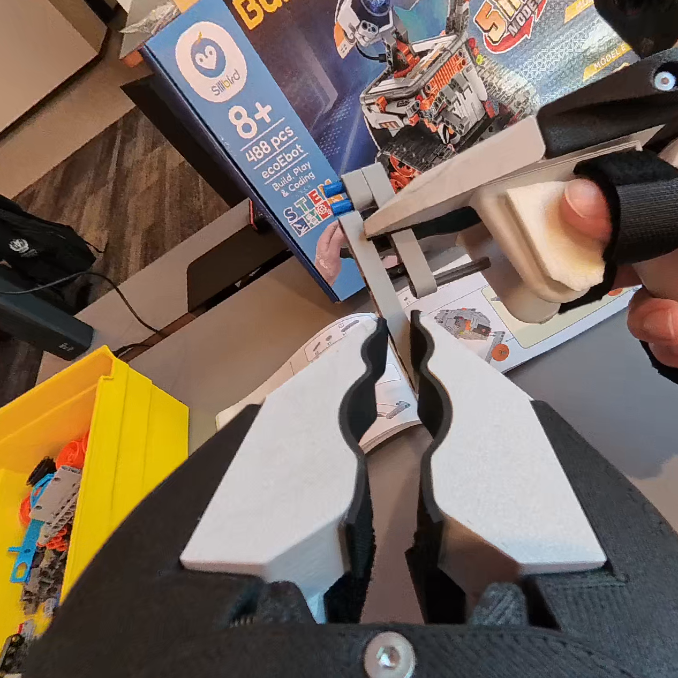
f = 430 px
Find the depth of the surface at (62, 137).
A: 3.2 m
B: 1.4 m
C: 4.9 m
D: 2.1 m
C
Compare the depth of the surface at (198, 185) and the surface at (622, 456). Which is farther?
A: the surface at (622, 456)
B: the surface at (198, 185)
B
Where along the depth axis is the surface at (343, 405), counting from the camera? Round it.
0.1 m
